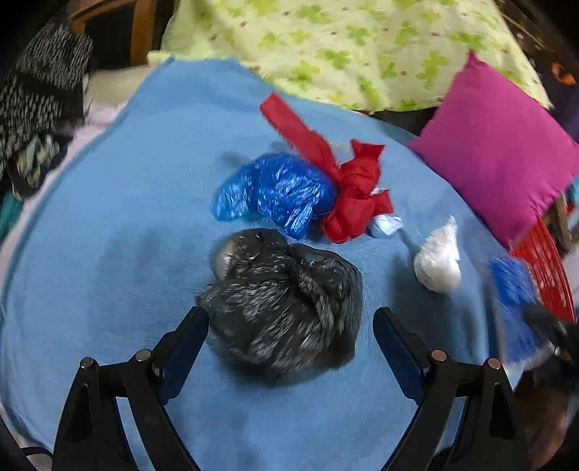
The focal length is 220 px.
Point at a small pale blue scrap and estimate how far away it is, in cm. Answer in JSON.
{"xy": [387, 225], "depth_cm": 21.4}
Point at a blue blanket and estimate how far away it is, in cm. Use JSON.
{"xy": [108, 225], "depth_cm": 16.9}
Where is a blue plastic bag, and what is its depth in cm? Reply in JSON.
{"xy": [275, 192], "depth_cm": 18.3}
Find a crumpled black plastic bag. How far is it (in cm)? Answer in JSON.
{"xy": [286, 301], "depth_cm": 11.7}
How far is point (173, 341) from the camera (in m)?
0.076
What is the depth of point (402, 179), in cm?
33.3
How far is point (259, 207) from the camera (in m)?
0.189
